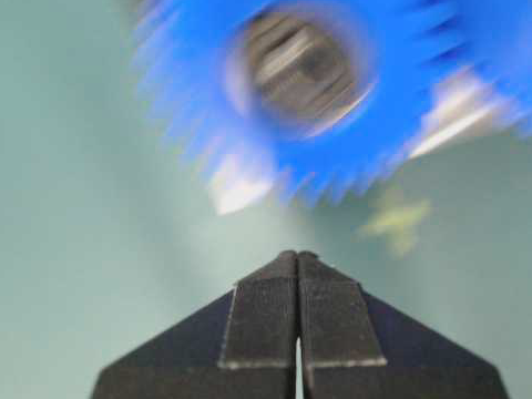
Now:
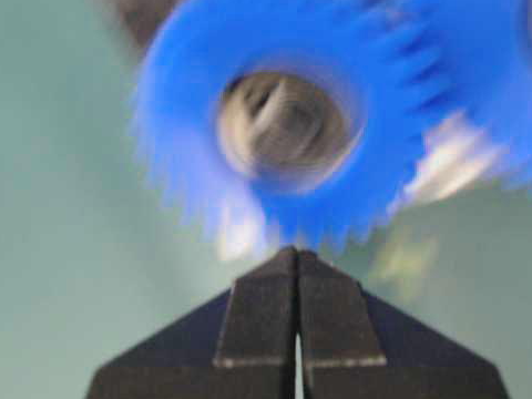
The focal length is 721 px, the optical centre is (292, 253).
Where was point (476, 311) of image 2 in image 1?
[467, 264]
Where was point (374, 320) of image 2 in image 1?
on the gripper
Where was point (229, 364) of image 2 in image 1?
on the gripper
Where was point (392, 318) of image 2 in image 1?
on the gripper
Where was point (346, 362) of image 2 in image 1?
on the gripper
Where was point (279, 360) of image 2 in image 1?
on the gripper
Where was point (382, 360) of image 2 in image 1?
on the gripper
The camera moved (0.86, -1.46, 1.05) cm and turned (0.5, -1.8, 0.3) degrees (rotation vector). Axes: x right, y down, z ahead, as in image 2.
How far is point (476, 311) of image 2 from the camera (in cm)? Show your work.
Same point in image 1: (467, 264)
Lens distortion: small
Corrected for the turn = (467, 264) rotated by (-0.5, 1.8, -0.3) degrees = (491, 269)
Disparity in y = 269 - 311 = -42 px
Pixels from centre = 269 - 253 = 16 px
Depth = (focal length * move down - pixels from centre * move ahead) / disparity = (721 * (-1.46) - 16 * 1.05) / (-42) = (-1052.66 - 16.8) / (-42) = -1069.46 / (-42) = 25.5 cm
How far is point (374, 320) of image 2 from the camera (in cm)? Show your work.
Same point in image 1: it moves with the camera, so can't triangulate
Depth: about 10.9 cm
